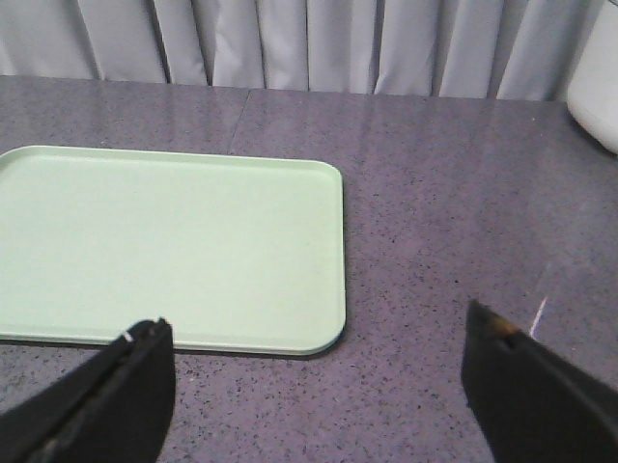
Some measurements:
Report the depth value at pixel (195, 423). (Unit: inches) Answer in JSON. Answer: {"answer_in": 11.9}
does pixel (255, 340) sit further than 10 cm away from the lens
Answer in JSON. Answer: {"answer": true}
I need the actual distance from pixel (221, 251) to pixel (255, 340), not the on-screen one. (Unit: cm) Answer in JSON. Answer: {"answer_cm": 10.5}
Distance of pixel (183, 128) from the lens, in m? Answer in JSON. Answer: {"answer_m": 0.618}
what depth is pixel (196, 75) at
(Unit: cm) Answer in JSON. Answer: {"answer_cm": 73.6}
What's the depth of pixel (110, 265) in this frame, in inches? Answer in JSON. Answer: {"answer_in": 16.0}
